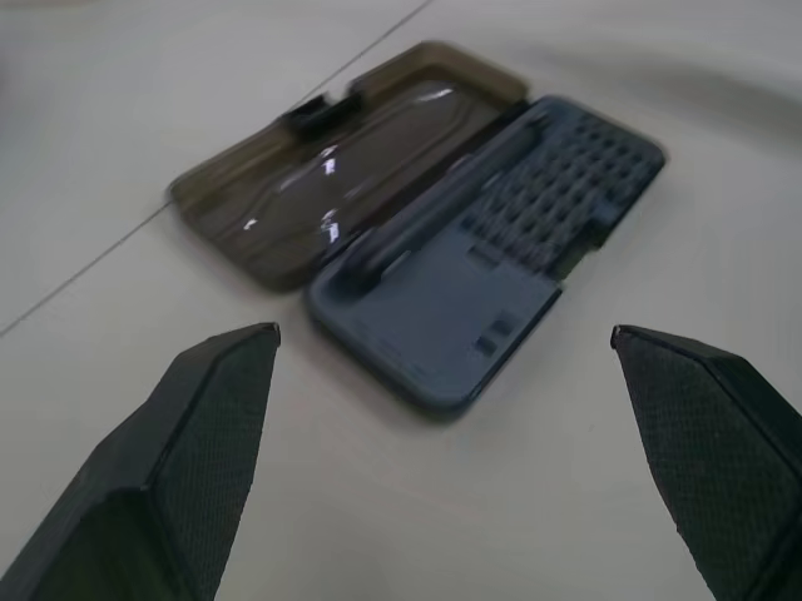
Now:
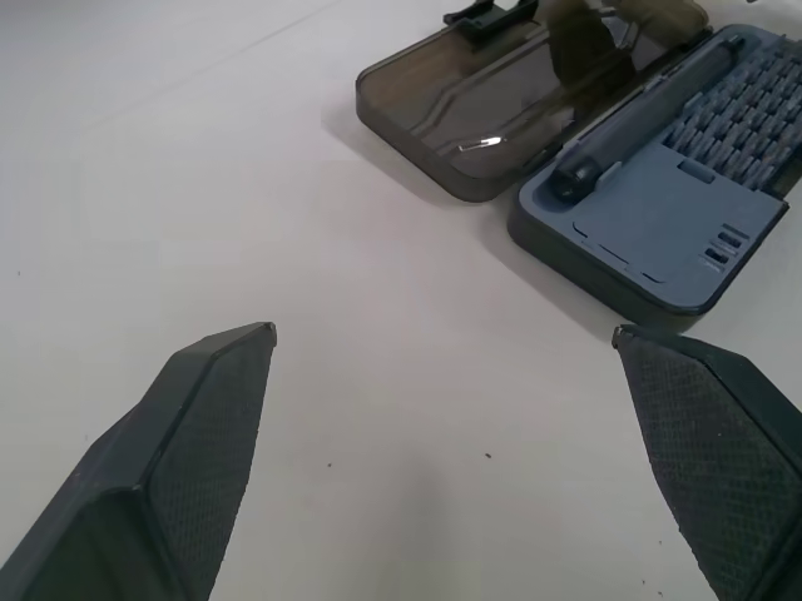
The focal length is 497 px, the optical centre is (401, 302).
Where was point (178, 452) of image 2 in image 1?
on the gripper
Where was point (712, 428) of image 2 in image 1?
on the gripper
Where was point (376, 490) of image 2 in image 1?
out of view
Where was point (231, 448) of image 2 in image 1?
on the gripper
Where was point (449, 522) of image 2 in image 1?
out of view
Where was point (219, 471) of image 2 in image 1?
on the gripper
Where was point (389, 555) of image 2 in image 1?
out of view
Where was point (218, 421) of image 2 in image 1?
on the gripper
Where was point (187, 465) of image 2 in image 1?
on the gripper
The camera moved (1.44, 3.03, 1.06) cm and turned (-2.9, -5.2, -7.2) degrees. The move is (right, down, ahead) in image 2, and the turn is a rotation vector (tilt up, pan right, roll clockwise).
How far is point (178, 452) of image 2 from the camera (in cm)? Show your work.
Same point in image 1: it moves with the camera, so can't triangulate
Depth ≈ 6.2 cm
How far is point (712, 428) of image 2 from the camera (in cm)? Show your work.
Same point in image 1: it moves with the camera, so can't triangulate
Depth ≈ 7.0 cm
